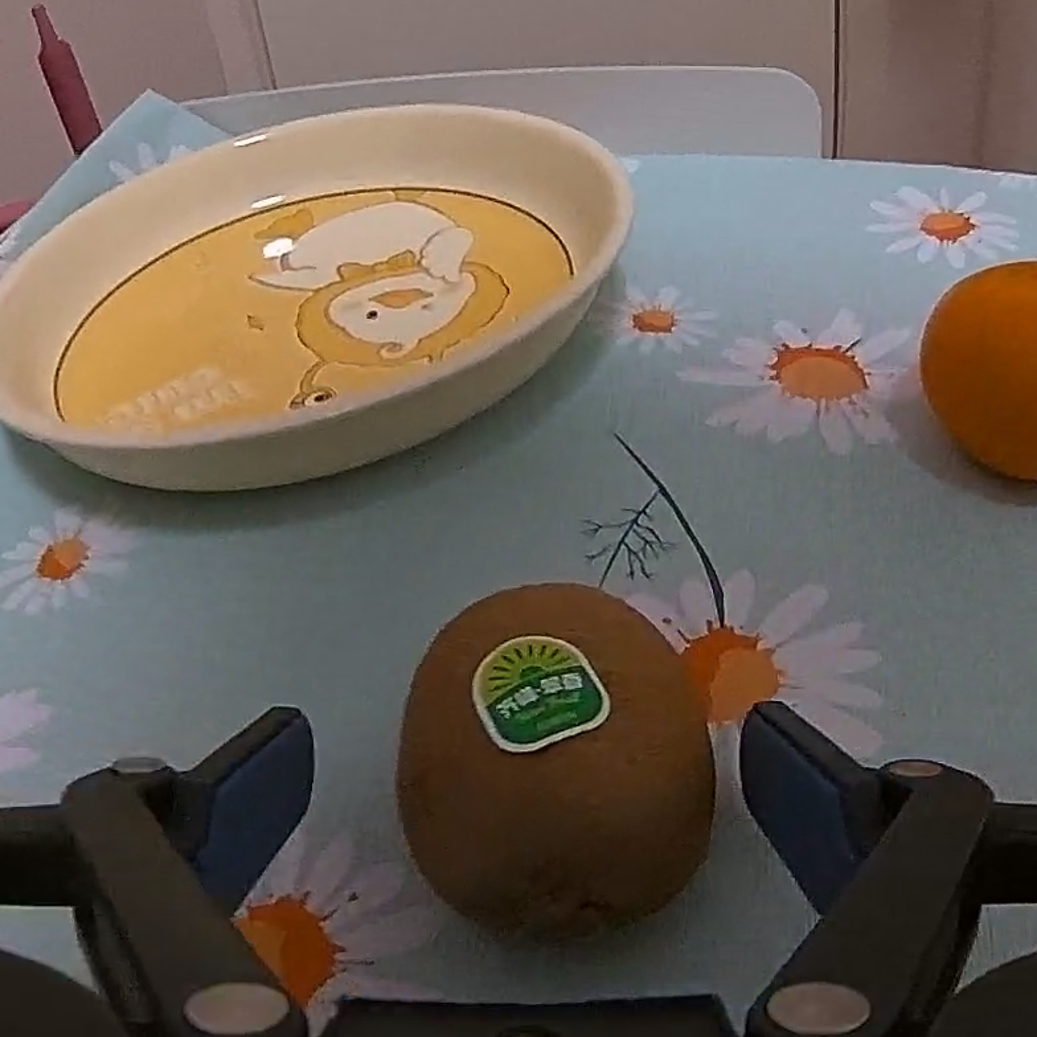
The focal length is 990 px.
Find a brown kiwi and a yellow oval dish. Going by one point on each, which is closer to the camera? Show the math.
Brown kiwi: pixel (553, 763), depth ≈ 13.4 cm
Yellow oval dish: pixel (291, 312), depth ≈ 29.7 cm
Depths: 13.4 < 29.7
Answer: brown kiwi
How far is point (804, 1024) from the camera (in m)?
0.058
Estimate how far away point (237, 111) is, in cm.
37.7
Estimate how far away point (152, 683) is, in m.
0.199
